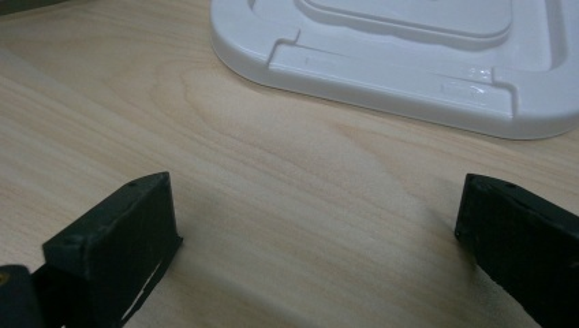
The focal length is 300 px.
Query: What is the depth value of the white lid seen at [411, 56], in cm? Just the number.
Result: 12.5
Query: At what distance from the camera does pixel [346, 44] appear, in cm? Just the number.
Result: 12.7
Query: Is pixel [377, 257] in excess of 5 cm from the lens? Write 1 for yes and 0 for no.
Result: 1
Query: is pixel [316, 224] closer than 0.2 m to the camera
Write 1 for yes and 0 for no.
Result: 1
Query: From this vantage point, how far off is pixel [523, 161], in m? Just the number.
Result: 0.109
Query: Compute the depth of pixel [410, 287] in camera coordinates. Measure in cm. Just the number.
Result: 8.9
